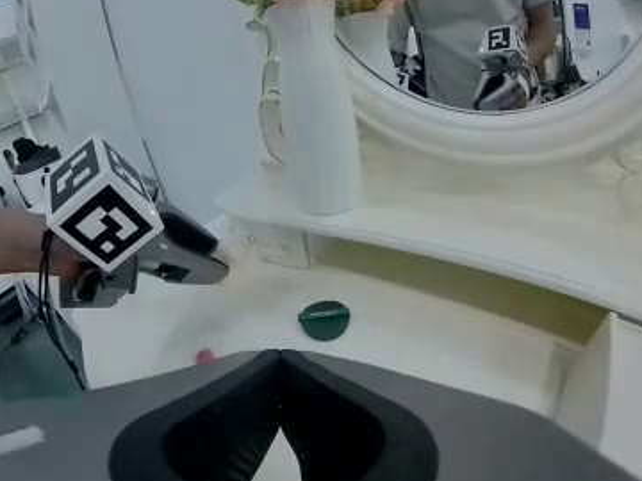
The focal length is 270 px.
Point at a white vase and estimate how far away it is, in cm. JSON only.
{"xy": [323, 155], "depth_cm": 30.8}
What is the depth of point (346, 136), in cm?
30.1
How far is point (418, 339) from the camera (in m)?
0.245
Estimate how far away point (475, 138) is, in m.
0.250
